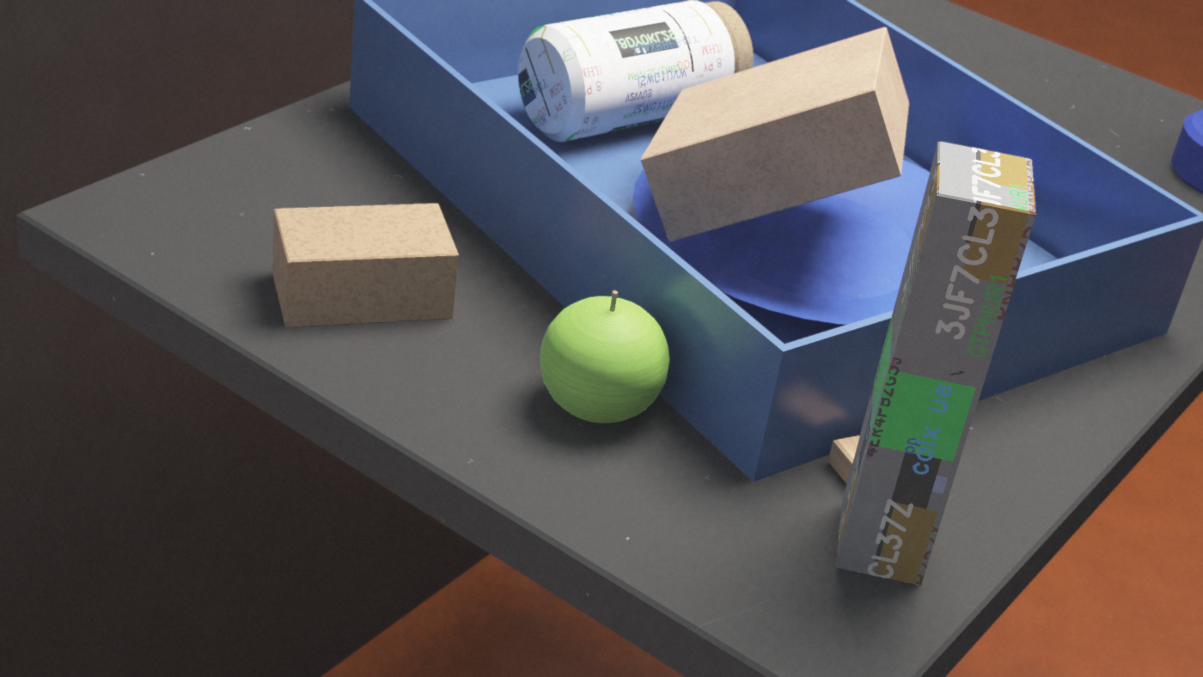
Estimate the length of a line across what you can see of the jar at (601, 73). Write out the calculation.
Actual size: about 14.8 cm
Edge pixels: (520, 90), (751, 44)
Apparent size = sqrt((751 - 520)^2 + (90 - 44)^2) = 236 px
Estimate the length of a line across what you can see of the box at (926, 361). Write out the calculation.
Actual size: about 4.5 cm
Edge pixels: (882, 349), (985, 377)
Apparent size = sqrt((985 - 882)^2 + (377 - 349)^2) = 107 px
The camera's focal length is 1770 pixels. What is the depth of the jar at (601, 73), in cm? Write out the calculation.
Distance from the camera = focal length * actual size / apparent size = 1770 * 14.8 / 236 = 111.0 cm
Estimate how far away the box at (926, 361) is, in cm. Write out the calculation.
Distance from the camera = focal length * actual size / apparent size = 1770 * 4.5 / 107 = 74.4 cm
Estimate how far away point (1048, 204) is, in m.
1.030
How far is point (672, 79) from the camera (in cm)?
106.7
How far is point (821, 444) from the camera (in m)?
0.844
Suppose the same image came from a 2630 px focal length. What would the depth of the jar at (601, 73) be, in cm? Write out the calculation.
Distance from the camera = focal length * actual size / apparent size = 2630 * 14.8 / 236 = 164.9 cm
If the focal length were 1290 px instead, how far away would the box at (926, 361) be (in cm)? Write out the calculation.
Distance from the camera = focal length * actual size / apparent size = 1290 * 4.5 / 107 = 54.3 cm
